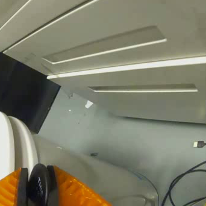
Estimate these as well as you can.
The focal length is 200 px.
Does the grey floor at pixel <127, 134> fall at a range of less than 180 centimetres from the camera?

Yes

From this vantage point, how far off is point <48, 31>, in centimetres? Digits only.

23.1

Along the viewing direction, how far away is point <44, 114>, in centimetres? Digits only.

113.8

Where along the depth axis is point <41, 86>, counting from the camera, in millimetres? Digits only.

1079

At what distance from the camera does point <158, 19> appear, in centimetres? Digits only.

16.2

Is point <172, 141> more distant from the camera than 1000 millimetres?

No

